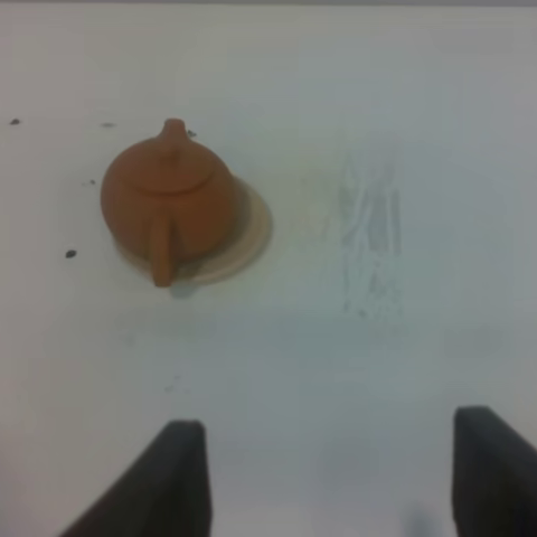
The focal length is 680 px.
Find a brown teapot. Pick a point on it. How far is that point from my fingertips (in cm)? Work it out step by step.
Where the fingertips would meet: at (315, 439), depth ≈ 12.0 cm
Brown teapot: at (170, 196), depth ≈ 41.5 cm
Ahead = object depth - fingertip depth = 41.5 - 12.0 = 29.5 cm
Right of the fingertips ≈ -8.2 cm
Down from the fingertips ≈ -7.5 cm
Distance = sqrt(ahead^2 + right^2 + down^2) = sqrt(29.5^2 + (-8.2)^2 + (-7.5)^2) = 31.5 cm
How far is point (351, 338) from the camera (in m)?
0.42
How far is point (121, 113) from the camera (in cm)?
55.6
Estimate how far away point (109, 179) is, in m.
0.44
